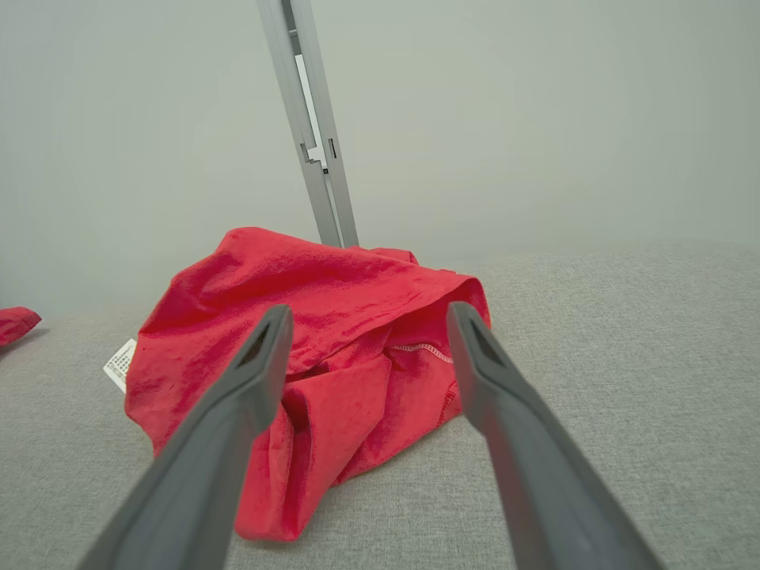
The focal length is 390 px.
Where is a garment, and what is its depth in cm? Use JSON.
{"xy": [371, 386], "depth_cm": 25.0}
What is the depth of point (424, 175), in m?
0.711
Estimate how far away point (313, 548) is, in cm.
21.1
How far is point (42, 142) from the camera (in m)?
0.784
